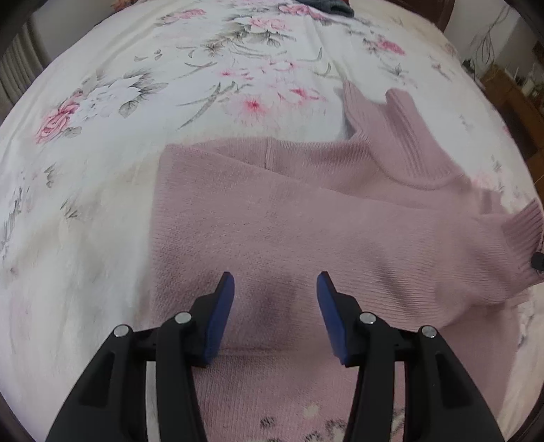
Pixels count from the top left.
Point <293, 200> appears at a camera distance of 170 millimetres.
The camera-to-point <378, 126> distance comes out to 226 millimetres.
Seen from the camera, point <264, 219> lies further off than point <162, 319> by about 40 millimetres.
